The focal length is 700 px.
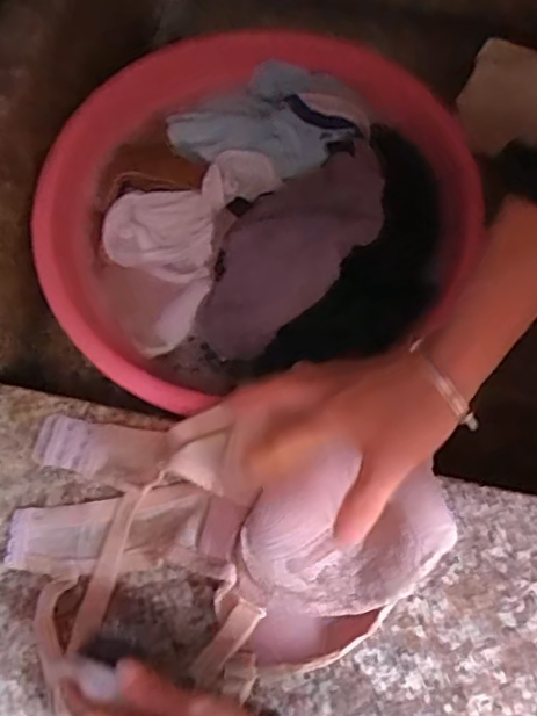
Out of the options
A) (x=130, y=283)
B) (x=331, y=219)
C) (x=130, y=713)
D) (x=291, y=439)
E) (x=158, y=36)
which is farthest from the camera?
(x=158, y=36)

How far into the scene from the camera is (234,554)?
0.44 meters

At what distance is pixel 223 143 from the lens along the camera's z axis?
0.60m

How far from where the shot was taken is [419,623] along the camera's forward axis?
0.42m

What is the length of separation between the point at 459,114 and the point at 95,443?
48.4 cm

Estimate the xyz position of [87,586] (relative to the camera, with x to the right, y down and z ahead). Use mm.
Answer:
(-122, 154, 475)

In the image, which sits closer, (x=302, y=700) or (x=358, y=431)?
(x=358, y=431)

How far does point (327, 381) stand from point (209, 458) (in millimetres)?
103

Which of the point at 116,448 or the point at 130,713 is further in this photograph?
the point at 116,448

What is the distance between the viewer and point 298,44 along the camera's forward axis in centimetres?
59.0

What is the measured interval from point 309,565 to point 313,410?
3.81 inches

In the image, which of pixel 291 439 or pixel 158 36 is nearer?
pixel 291 439

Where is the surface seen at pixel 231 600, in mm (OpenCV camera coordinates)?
(-23, 150, 434)

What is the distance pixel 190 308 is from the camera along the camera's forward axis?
1.823 ft

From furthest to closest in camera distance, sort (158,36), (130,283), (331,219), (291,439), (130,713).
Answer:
(158,36) → (130,283) → (331,219) → (291,439) → (130,713)

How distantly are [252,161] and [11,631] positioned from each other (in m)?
0.40

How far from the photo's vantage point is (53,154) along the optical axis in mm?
574

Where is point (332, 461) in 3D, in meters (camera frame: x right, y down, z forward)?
(0.038, 0.062, 0.416)

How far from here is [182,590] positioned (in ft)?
1.51

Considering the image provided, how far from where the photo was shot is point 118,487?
0.49m

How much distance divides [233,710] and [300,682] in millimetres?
108

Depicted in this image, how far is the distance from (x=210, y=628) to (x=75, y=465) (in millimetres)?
154

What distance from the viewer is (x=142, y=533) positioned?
481mm
